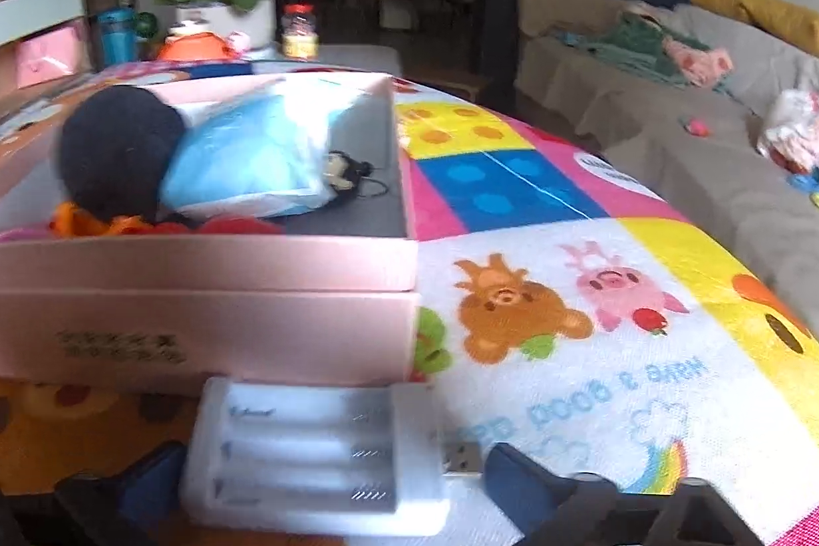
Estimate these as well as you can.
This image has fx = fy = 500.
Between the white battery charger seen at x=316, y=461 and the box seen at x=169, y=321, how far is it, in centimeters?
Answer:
About 6.7 centimeters.
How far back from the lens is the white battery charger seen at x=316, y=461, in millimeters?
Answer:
About 126 millimeters.
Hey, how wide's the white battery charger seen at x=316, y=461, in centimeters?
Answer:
About 6.5 centimeters.
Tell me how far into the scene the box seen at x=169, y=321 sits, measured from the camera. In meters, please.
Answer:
About 0.154 meters.
